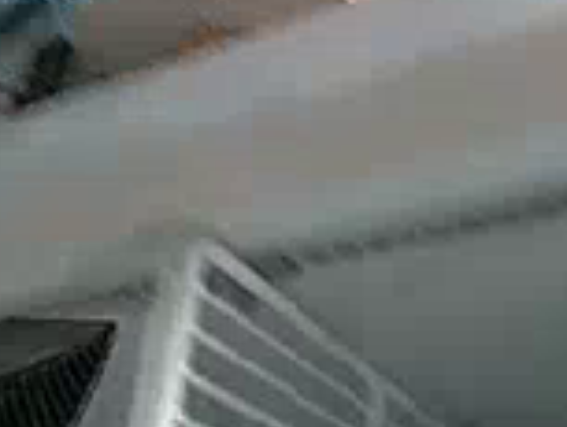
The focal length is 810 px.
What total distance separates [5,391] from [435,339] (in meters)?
0.293

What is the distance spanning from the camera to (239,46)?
0.307 m

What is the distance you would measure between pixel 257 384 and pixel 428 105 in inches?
6.04

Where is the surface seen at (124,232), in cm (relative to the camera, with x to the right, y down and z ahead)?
(-6.6, 0.7, 35.4)

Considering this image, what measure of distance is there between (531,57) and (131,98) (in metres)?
0.162

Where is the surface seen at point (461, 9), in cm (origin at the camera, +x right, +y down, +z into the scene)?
(5.7, -6.5, 24.9)

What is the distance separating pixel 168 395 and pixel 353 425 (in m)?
0.151

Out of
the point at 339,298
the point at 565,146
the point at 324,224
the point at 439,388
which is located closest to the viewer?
the point at 565,146

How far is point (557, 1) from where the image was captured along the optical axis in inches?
8.98

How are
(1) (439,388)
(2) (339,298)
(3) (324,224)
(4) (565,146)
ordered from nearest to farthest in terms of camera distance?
1. (4) (565,146)
2. (3) (324,224)
3. (2) (339,298)
4. (1) (439,388)

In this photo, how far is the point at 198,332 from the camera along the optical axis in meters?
0.319

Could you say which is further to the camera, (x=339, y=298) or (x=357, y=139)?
(x=339, y=298)

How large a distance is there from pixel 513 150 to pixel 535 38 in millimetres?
54

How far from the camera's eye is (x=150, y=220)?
345mm

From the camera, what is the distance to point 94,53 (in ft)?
4.297

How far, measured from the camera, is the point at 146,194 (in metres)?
0.330

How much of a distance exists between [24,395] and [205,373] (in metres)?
0.170

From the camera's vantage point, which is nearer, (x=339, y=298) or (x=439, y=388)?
(x=339, y=298)

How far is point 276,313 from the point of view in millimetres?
369

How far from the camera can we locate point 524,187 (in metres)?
0.294

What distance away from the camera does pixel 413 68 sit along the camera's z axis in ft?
0.827

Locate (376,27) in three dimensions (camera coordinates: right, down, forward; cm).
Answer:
(3.2, -6.3, 26.8)
